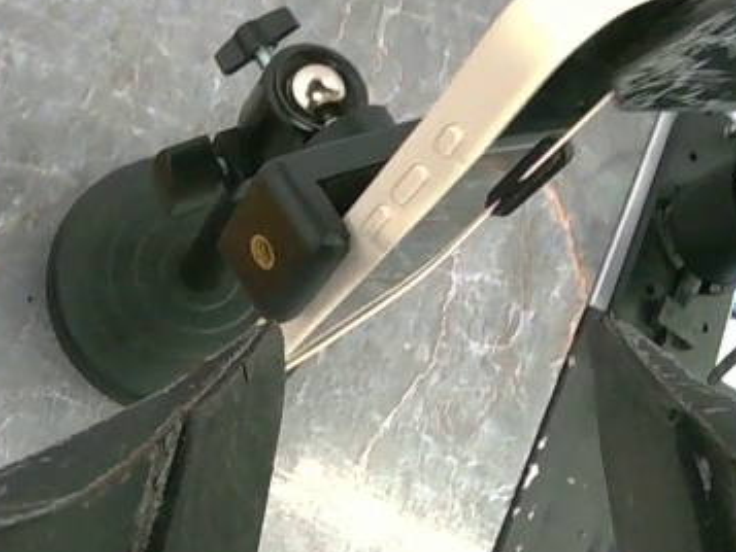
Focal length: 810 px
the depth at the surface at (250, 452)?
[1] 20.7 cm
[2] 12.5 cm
[2] 12.5 cm
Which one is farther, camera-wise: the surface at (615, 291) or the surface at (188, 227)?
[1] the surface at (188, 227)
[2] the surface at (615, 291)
[2] the surface at (615, 291)
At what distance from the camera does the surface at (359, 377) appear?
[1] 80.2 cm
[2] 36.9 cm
[2] 36.9 cm
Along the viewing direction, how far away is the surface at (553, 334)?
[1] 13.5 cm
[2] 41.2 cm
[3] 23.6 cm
[2] 41.2 cm
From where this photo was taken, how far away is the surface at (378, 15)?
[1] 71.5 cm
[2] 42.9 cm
[2] 42.9 cm
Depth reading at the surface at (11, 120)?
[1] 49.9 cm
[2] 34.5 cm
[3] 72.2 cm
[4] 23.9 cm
[2] 34.5 cm
